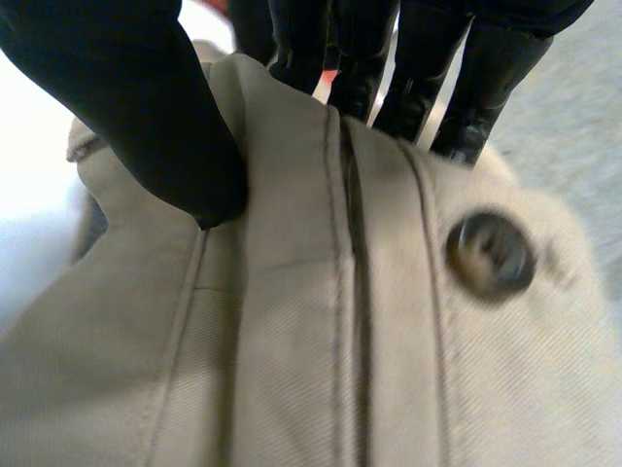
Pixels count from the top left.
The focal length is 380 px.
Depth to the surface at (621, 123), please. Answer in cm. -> ~51.9 centimeters
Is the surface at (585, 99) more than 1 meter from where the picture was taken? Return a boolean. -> false
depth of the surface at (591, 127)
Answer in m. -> ~0.542 meters
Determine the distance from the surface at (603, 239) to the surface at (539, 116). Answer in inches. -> ~8.2 inches
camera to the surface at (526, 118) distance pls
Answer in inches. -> ~23.8 inches
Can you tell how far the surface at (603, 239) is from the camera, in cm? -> ~51.7 centimeters
